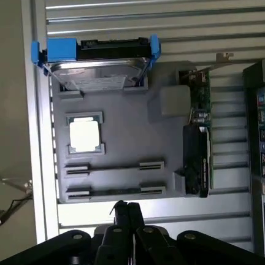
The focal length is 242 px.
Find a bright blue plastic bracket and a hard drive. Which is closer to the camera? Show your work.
Bright blue plastic bracket: at (63, 49), depth ≈ 21.2 cm
Hard drive: at (95, 72), depth ≈ 24.2 cm
Depths: 21.2 < 24.2
Answer: bright blue plastic bracket
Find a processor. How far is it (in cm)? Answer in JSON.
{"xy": [85, 135], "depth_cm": 35.1}
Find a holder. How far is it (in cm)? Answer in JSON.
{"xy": [120, 130], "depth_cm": 36.3}
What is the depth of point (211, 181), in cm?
29.2
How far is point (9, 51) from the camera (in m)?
1.23
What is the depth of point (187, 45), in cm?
37.0
